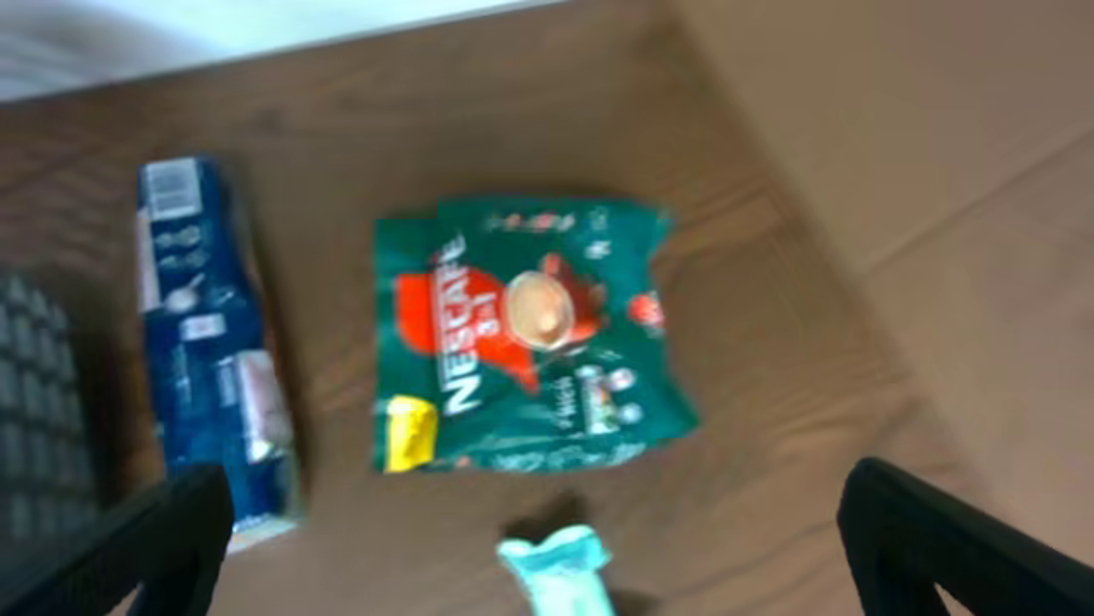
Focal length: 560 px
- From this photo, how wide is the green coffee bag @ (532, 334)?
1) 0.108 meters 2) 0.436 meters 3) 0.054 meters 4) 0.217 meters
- 4
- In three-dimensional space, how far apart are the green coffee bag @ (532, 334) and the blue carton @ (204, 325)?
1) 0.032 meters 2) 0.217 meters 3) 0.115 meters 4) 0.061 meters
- 2
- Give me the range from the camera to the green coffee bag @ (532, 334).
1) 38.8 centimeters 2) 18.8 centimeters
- 1
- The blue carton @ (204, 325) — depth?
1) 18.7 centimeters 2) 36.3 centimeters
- 2
